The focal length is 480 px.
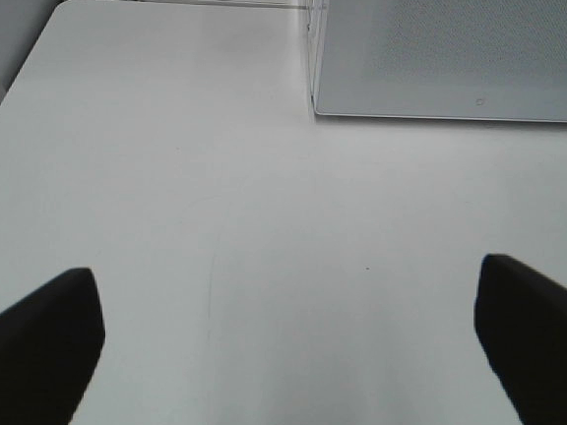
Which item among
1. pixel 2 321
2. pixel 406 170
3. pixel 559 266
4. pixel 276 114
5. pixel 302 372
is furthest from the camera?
pixel 276 114

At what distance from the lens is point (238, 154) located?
0.503 meters

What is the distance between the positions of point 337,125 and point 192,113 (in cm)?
16.2

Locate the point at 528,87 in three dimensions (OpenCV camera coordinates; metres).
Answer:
(0.254, -0.130, 0.500)

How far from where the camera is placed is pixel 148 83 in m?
0.572

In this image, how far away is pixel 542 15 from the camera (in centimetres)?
43.9

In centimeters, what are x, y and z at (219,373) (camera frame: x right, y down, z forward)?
(-4.7, 11.7, 36.1)

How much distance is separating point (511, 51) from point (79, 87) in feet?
1.529

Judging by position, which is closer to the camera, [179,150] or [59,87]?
[179,150]

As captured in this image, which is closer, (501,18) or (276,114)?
(501,18)

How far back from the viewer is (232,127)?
0.530 meters

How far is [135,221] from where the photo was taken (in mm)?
444

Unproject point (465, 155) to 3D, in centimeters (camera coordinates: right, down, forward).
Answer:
(19.3, -6.0, 51.3)

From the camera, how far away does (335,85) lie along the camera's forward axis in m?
0.494

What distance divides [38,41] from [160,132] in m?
0.239

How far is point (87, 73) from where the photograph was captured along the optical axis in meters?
0.578

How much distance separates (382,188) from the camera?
480 millimetres

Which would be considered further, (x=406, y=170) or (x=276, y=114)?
(x=276, y=114)

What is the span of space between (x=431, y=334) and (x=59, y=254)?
0.314 metres

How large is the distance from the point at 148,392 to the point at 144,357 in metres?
0.026

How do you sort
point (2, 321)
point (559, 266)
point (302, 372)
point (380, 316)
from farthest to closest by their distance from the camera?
point (559, 266), point (380, 316), point (302, 372), point (2, 321)

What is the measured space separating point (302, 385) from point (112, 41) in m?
0.491

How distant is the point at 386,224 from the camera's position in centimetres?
45.3
